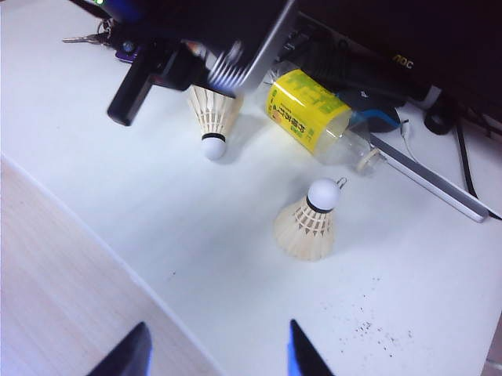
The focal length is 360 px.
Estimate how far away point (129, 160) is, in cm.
38.3
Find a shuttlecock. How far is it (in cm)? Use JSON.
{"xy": [303, 231], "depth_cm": 32.8}
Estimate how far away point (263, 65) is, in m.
0.20
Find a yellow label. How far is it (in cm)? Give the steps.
Position in the image: (300, 105)
Opposite edges: (284, 128), (320, 85)
Size in pixels = sqrt((320 - 284)^2 + (128 - 85)^2) = 56 px
Real size ≈ 6.4 cm
Distance = focal length * real size / size in pixels = 360 * 6.4 / 56 = 41.1 cm
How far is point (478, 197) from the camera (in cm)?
41.7
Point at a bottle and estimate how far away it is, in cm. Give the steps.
Position in the image: (332, 131)
Opposite edges: (302, 144), (337, 99)
Size in pixels = sqrt((337 - 302)^2 + (144 - 99)^2) = 57 px
Real size ≈ 6.4 cm
Distance = focal length * real size / size in pixels = 360 * 6.4 / 57 = 40.4 cm
